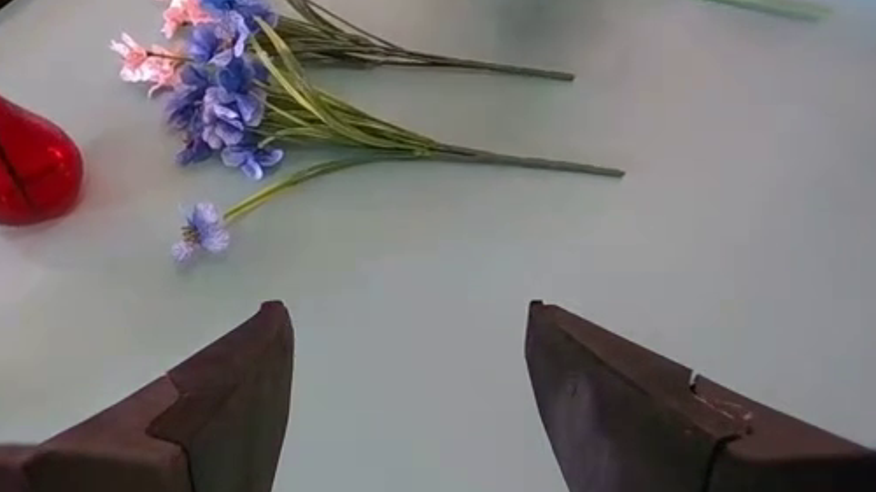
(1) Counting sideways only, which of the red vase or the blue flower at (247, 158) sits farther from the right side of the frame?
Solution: the red vase
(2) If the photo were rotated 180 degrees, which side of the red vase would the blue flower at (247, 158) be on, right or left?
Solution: left
